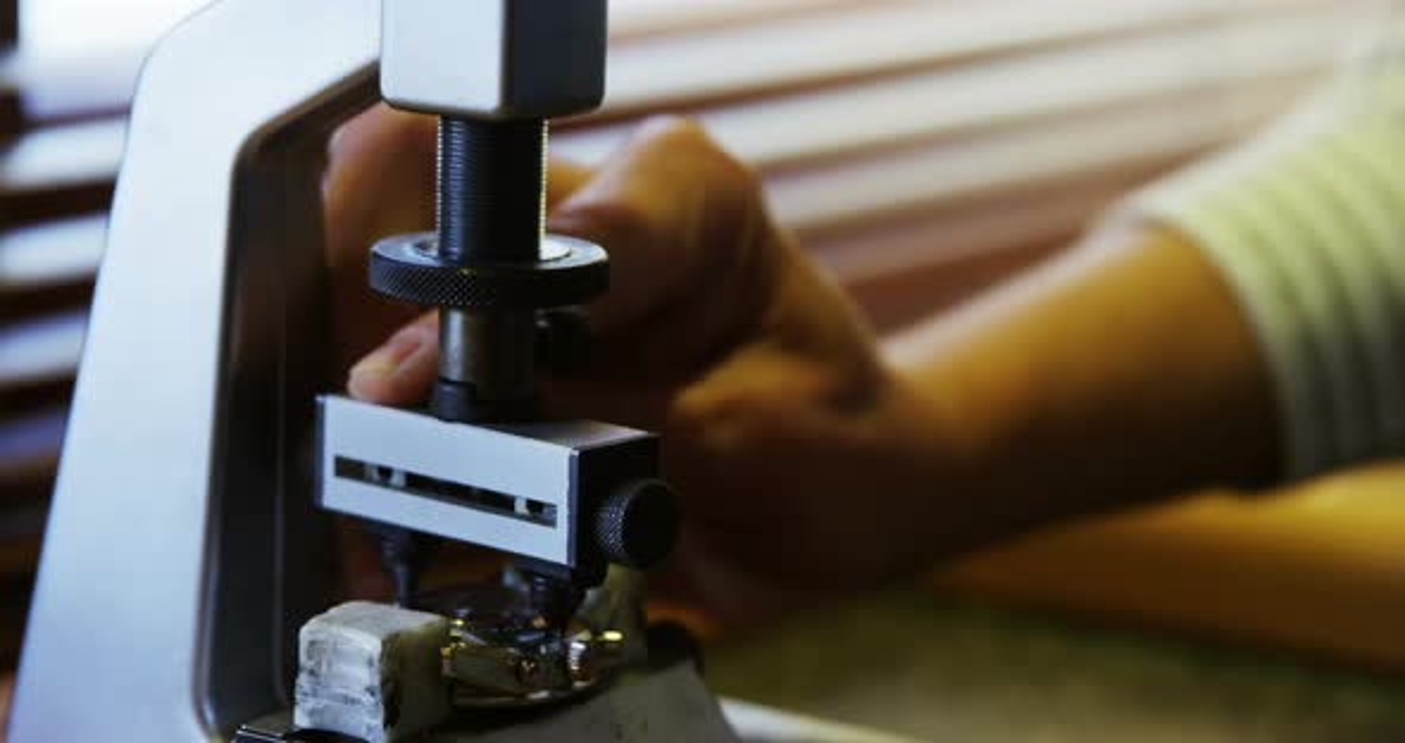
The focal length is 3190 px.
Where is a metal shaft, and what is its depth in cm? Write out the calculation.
Position in the image: (489, 236)
Edges: (484, 417), (494, 122)
Size in pixels = √((494 - 484)² + (417 - 122)²) = 295 px
Real size ≈ 4.5 cm
Depth = focal length · real size / size in pixels = 3190 · 4.5 / 295 = 48.7 cm
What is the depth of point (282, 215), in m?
0.54
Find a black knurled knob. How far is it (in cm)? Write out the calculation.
Position in the image: (639, 522)
Edges: (617, 563), (663, 482)
Size in pixels = √((663 - 617)² + (563 - 482)²) = 93 px
Real size ≈ 1.4 cm
Depth = focal length · real size / size in pixels = 3190 · 1.4 / 93 = 48.0 cm
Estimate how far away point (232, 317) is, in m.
0.53
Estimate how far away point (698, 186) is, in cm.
62.8
